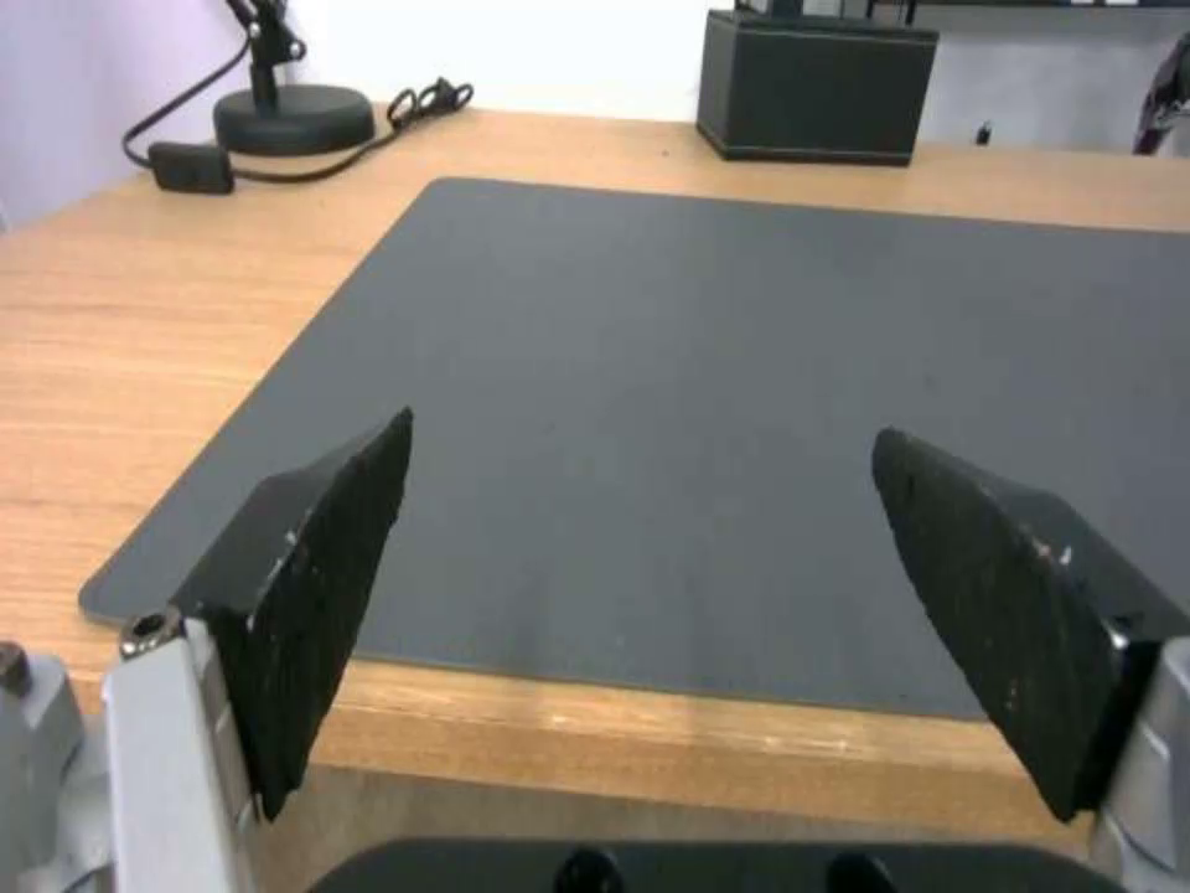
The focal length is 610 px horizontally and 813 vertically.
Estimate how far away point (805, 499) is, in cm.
25.5
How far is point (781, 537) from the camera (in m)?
0.238
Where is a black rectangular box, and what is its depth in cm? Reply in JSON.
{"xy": [800, 88], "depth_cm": 58.6}
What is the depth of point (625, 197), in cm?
49.7
